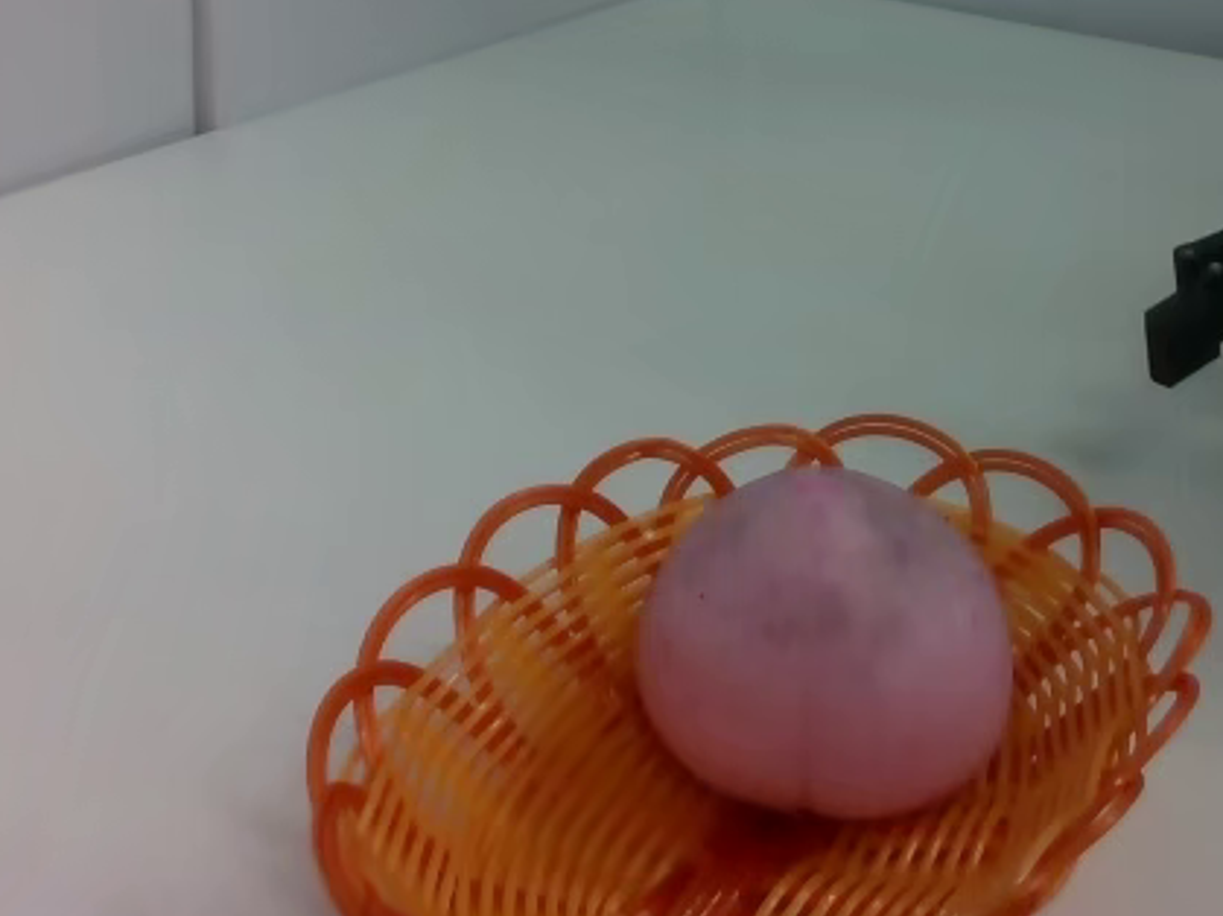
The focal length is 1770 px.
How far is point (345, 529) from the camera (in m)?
0.379
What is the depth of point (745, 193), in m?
0.586
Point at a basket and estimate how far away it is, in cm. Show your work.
Pixel: (506, 818)
Edges: (334, 689), (1195, 689)
Size in pixels = 1195 − 334 = 861 px
Physical size ≈ 12.9 cm
Distance = focal length × physical size ÷ size in pixels = 1770 × 12.9 ÷ 861 = 26.5 cm
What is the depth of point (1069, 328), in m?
0.500
